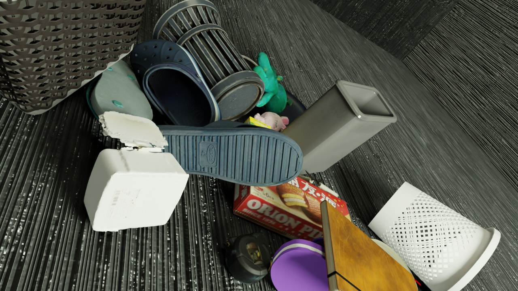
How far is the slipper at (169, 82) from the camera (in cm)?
67.6
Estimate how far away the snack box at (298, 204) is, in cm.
69.3
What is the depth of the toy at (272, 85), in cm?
89.0
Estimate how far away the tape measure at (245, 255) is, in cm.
55.3
